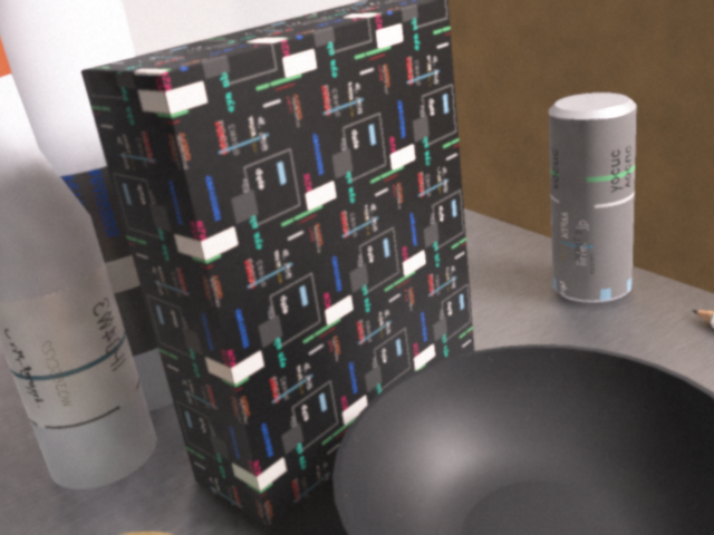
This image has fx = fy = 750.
<question>How much further from the camera does the can located at (592, 195) appear to be than the box located at (291, 230), in millimetres?</question>
<answer>144</answer>
<question>Does the spot at (383, 66) lie beyond 200 mm of the camera? Yes or no?</question>
<answer>Yes</answer>
<question>depth from camera for the bottle located at (42, 280)
Measure in millimetres.</question>
<answer>353</answer>
<question>The spot at (286, 276) vs the spot at (74, 185): is the first one nearer the camera? Yes or no?</question>
<answer>Yes</answer>
<question>Distance from the spot at (455, 391) to the bottle located at (42, 280), in millimetres?</question>
<answer>208</answer>
<question>Compare the spot at (455, 391) with the spot at (184, 237): which one is closer to the camera?</question>
<answer>spot at (184, 237)</answer>
